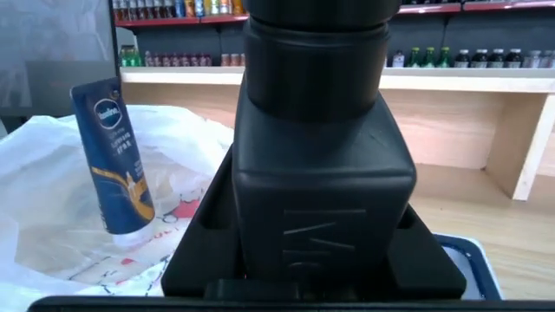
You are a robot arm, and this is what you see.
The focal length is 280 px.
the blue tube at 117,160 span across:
6.0 centimetres
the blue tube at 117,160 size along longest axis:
17.1 centimetres
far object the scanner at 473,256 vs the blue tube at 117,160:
The blue tube
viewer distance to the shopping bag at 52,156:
35.3 centimetres
